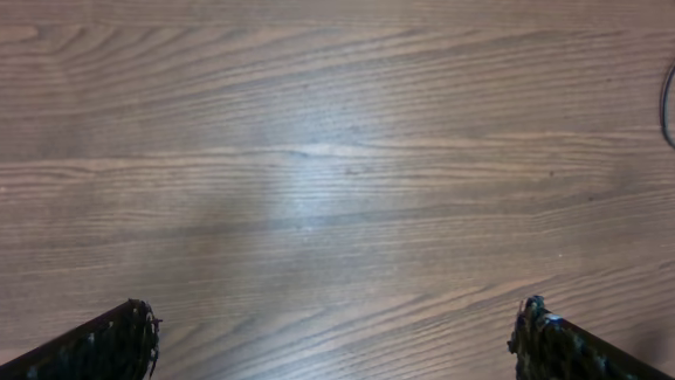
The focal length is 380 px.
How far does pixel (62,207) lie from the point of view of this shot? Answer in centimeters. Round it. 34 cm
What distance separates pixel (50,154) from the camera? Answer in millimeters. 339 mm
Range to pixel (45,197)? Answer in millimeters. 337 mm
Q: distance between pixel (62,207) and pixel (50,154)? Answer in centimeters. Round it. 5 cm
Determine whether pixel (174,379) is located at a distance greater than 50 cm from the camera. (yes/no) no
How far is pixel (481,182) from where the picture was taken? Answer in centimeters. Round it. 41 cm
